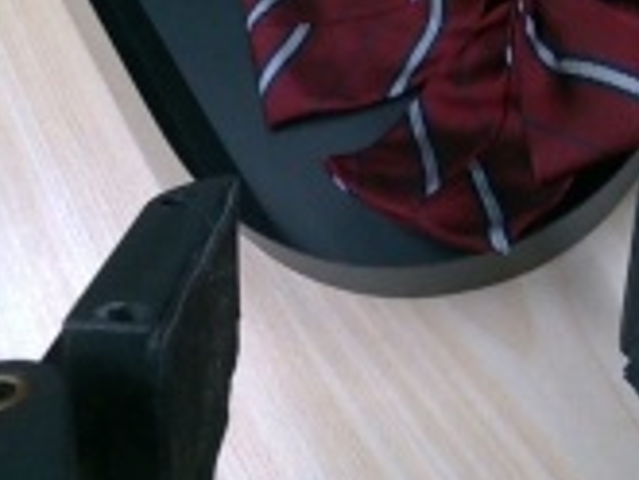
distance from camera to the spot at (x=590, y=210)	0.215 metres
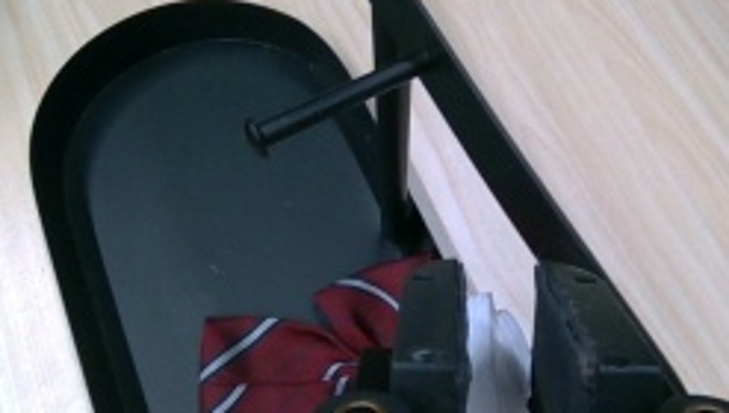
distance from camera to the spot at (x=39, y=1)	0.390 metres
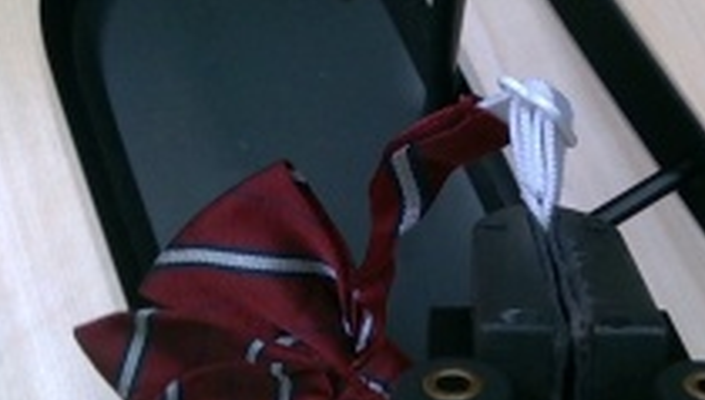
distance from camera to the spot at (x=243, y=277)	0.222 metres
